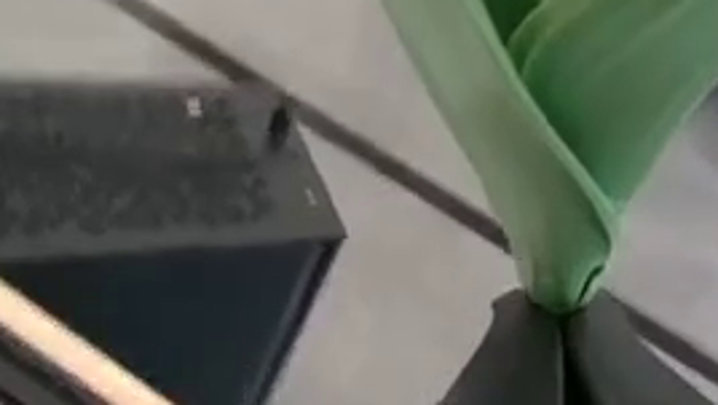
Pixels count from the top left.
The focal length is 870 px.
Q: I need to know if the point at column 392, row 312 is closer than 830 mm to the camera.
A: No
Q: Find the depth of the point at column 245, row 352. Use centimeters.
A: Around 101.9 cm.
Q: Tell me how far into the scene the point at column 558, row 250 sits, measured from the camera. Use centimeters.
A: Close to 9.8 cm.
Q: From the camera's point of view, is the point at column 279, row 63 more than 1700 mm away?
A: Yes
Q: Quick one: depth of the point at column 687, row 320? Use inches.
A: It's 74.3 in away.
